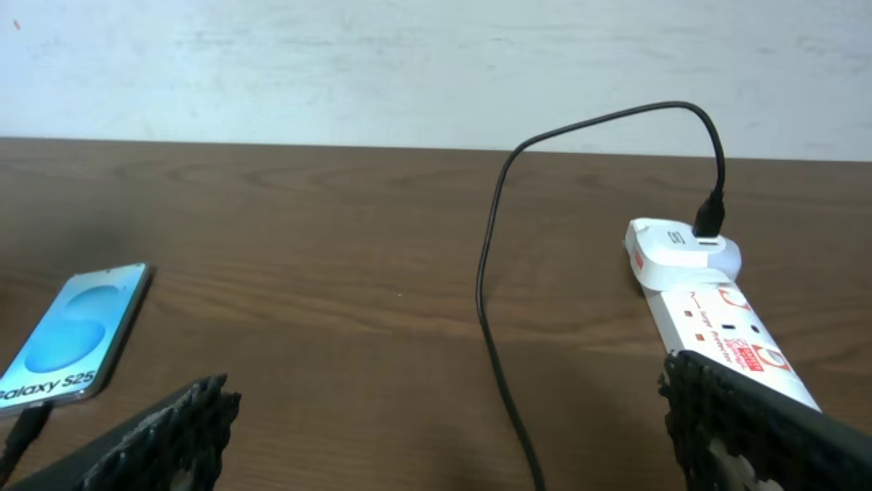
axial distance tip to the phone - 169 millimetres
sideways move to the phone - left by 259 millimetres
